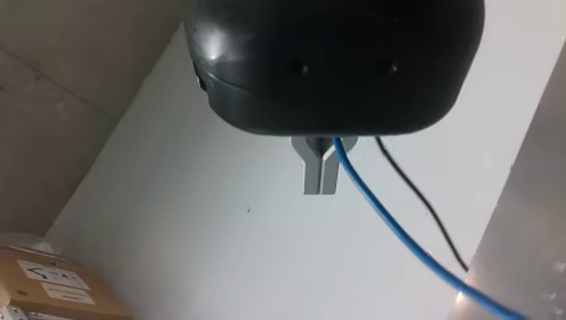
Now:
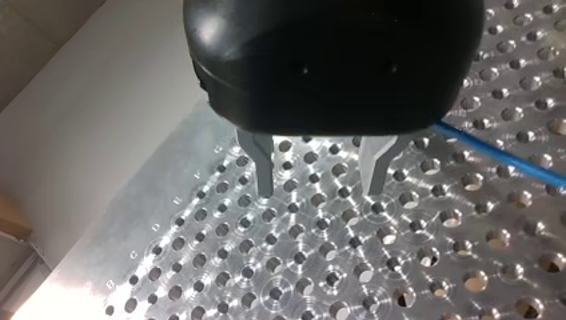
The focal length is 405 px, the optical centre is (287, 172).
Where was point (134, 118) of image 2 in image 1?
[207, 190]
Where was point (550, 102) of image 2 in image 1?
out of view
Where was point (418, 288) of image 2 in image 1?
out of view
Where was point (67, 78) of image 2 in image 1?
[132, 152]
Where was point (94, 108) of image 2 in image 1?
[165, 182]
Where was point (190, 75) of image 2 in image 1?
[254, 140]
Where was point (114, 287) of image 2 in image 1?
out of view
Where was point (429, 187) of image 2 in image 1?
out of view
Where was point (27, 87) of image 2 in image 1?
[95, 164]
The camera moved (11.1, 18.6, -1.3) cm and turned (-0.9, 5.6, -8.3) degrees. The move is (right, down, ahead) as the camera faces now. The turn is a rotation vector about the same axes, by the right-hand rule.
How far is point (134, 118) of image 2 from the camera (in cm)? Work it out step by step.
Same point in image 1: (207, 190)
Lens distortion: small
Without the rotation = (207, 190) rotated by (0.9, -5.6, 8.3) degrees = (164, 169)
Disparity in y = 169 − 118 = 51 px
Pixels from centre = 169 − 172 = -3 px
Depth = (focal length × move down − pixels from centre × move ahead) / disparity = (405 × 18.6 − (-3) × (-1.3)) / 51 = (7533 − 3.9) / 51 = 7529.1 / 51 = 147.6 cm
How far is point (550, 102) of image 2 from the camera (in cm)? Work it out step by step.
Same point in image 1: out of view, so can't triangulate
Estimated depth ≈ 18.5 cm
